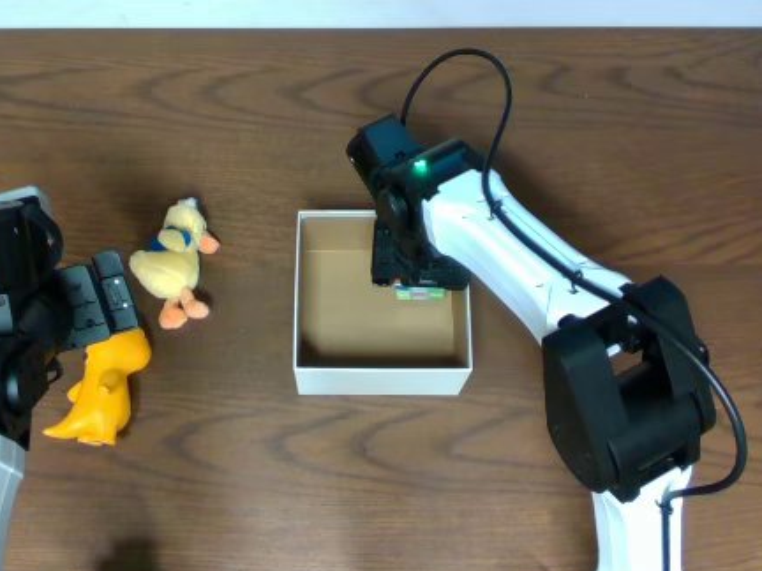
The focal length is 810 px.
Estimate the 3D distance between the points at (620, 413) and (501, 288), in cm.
12.9
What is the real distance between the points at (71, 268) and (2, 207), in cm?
11.6
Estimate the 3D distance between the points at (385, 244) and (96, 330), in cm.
32.5
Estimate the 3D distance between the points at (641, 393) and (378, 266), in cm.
35.2
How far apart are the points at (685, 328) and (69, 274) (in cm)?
44.3
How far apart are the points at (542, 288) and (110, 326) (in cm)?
34.0
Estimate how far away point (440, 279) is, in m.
0.821
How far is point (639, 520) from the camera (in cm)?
57.2
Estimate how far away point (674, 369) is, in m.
0.512
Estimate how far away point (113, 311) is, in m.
0.657
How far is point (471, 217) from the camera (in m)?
0.603
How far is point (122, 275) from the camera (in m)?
0.656
